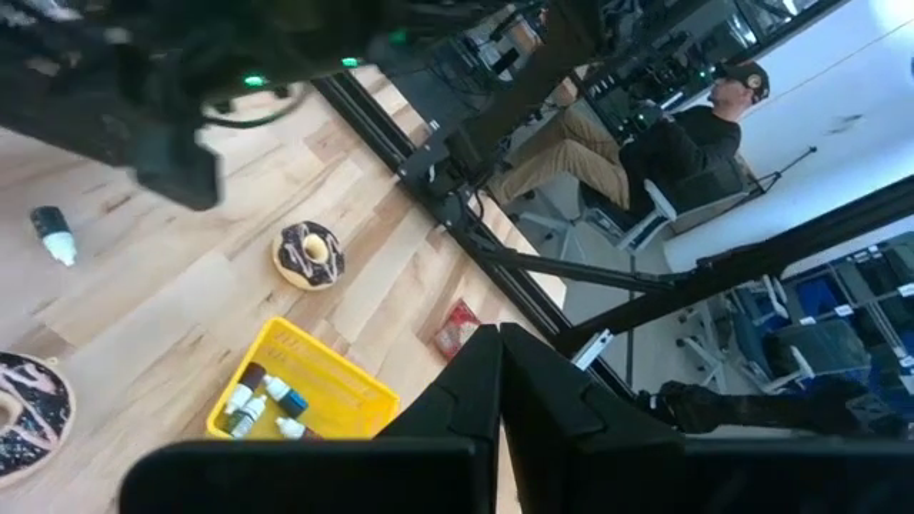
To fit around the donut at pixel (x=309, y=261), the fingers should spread 3in.
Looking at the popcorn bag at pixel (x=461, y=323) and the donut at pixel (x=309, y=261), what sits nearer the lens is the donut.
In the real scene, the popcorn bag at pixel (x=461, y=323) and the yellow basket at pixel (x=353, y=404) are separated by 9in, point to point.
